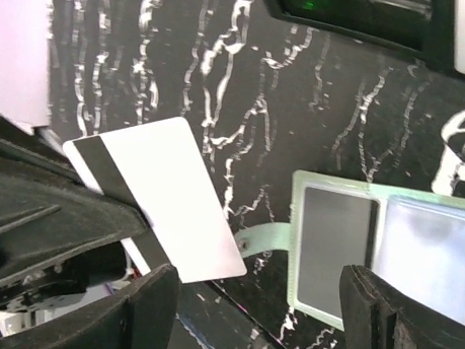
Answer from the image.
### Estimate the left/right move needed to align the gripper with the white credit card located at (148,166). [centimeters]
Left by 4.4cm

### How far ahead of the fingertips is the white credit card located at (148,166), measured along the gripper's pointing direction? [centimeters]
3.8cm

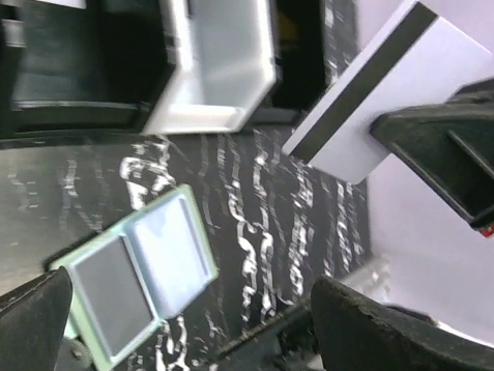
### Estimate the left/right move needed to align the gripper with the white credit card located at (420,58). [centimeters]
Right by 10.2cm

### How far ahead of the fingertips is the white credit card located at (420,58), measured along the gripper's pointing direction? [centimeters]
9.1cm

